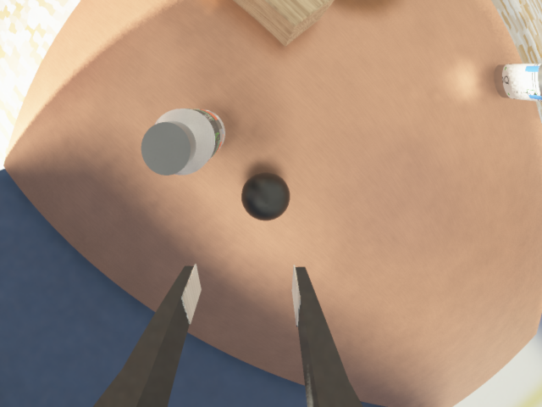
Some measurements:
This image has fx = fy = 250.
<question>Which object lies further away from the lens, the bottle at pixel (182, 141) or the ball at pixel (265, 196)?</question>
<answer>ball</answer>
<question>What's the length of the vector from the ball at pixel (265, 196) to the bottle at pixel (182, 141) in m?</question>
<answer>0.087</answer>
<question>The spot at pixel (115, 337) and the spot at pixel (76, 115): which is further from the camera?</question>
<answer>spot at pixel (115, 337)</answer>
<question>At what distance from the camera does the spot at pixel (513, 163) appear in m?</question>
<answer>0.241</answer>
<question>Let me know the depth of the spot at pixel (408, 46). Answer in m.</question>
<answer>0.188</answer>
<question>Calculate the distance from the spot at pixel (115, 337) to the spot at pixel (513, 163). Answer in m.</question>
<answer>0.603</answer>
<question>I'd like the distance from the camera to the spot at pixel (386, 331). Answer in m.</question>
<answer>0.333</answer>
